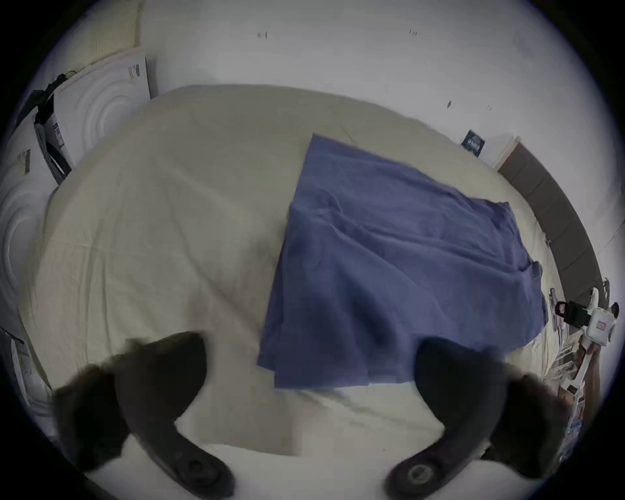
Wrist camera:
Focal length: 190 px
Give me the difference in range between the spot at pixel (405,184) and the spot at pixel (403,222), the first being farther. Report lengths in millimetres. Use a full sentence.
The extra depth of the spot at pixel (405,184) over the spot at pixel (403,222) is 45 millimetres.
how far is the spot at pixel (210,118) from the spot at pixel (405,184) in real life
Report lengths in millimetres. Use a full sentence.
The Euclidean distance from the spot at pixel (405,184) to the spot at pixel (210,118) measures 406 millimetres.
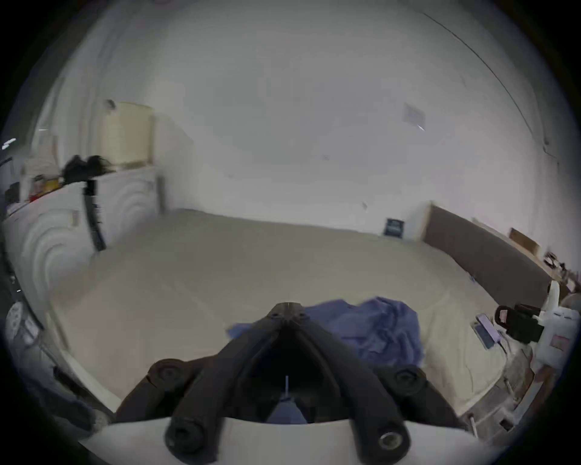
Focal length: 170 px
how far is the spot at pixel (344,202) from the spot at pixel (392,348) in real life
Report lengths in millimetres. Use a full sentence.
The Euclidean distance from the spot at pixel (392,348) to the spot at pixel (344,202) measures 1001 millimetres.
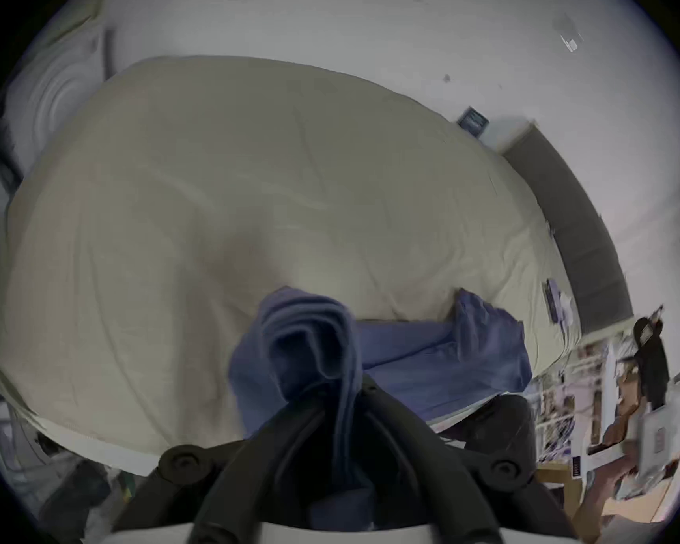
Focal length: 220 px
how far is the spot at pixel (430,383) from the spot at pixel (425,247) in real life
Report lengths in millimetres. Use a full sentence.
The Euclidean distance from the spot at pixel (425,247) to the spot at pixel (430,383) measures 223 millimetres.
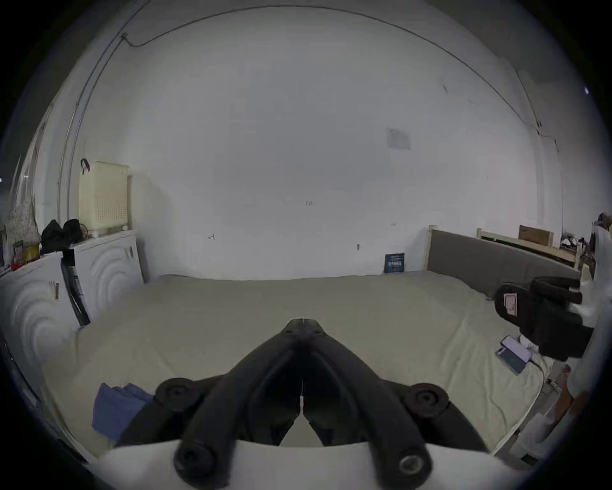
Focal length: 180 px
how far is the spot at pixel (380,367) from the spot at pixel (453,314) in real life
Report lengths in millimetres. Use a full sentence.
The Euclidean distance from the spot at pixel (453,314) to the spot at pixel (380,367) measures 470 millimetres.
